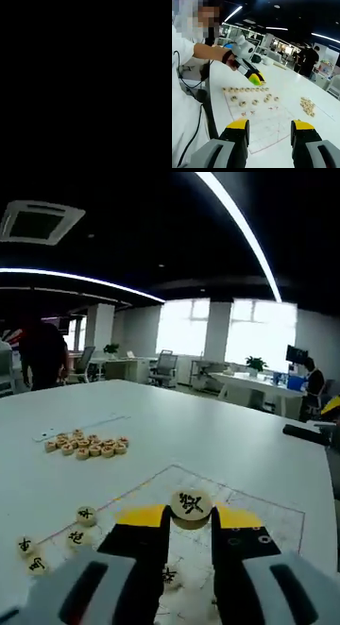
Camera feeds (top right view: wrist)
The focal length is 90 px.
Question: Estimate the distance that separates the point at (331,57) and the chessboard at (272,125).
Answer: 4435 millimetres.

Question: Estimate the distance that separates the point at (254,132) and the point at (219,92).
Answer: 223 millimetres.

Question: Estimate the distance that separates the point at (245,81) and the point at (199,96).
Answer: 290 millimetres.

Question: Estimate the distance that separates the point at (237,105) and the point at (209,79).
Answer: 232 millimetres.

